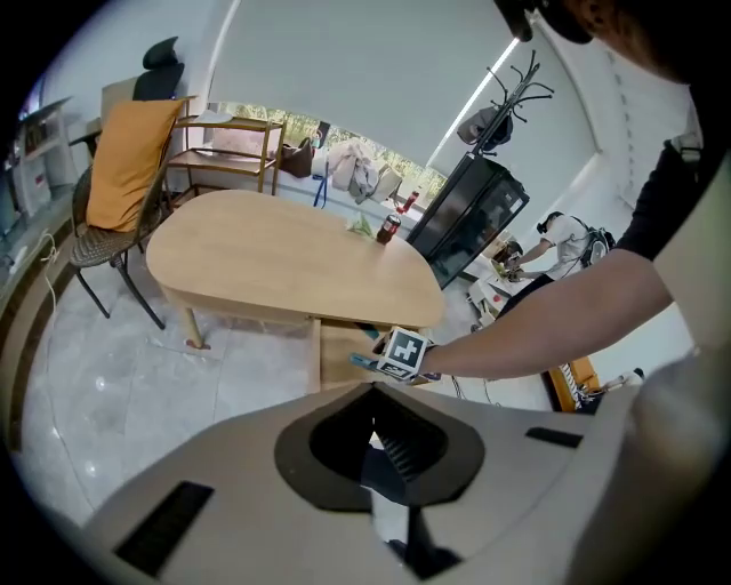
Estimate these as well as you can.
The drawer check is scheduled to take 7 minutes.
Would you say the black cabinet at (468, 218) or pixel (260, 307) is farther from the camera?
the black cabinet at (468, 218)
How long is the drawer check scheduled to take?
It is scheduled to take 7 minutes.
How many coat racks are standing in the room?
There is one coat rack.
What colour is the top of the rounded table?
The tabletop is a light wood tan.
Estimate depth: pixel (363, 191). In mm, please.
1078 millimeters
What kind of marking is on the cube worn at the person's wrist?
It has a blocky black-and-white square marker pattern on it.
